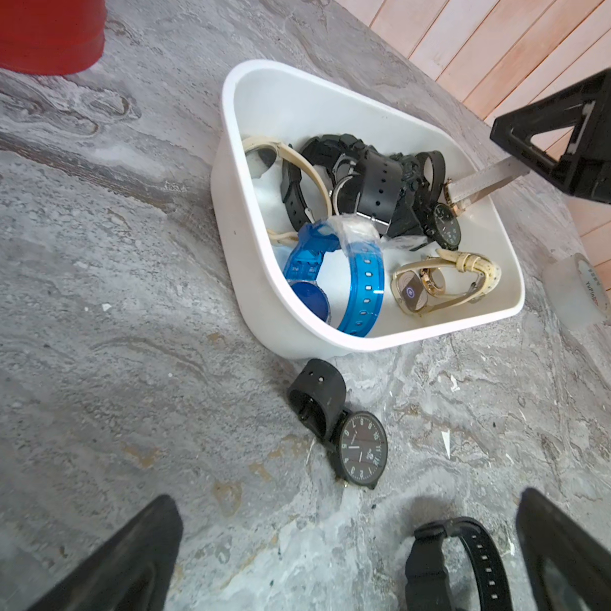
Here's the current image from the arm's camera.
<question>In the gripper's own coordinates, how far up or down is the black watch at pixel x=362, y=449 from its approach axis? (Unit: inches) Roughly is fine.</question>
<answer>3 inches down</answer>
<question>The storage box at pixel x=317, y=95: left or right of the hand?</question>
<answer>left</answer>
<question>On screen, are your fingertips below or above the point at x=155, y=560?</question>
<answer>above</answer>
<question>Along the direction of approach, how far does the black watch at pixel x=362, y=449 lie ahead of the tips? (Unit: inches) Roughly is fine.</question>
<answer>~3 inches</answer>
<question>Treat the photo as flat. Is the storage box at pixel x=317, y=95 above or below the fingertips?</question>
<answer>above</answer>
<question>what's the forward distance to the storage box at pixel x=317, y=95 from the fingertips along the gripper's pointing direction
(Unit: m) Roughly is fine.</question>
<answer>~0.19 meters</answer>
